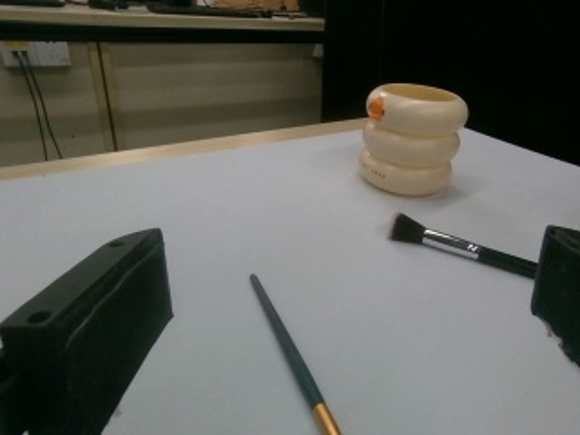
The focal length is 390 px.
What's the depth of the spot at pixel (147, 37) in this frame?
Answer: Along the camera's viewing axis, the spot at pixel (147, 37) is 104.9 centimeters out.
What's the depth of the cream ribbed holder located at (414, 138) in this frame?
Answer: Along the camera's viewing axis, the cream ribbed holder located at (414, 138) is 37.5 centimeters out.
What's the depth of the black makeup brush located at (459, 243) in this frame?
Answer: Along the camera's viewing axis, the black makeup brush located at (459, 243) is 31.3 centimeters out.
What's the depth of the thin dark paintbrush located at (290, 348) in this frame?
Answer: Along the camera's viewing axis, the thin dark paintbrush located at (290, 348) is 22.1 centimeters out.
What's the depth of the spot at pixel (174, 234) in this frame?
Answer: Along the camera's viewing axis, the spot at pixel (174, 234) is 32.3 centimeters out.
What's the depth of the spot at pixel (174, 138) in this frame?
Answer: Along the camera's viewing axis, the spot at pixel (174, 138) is 164.0 centimeters out.
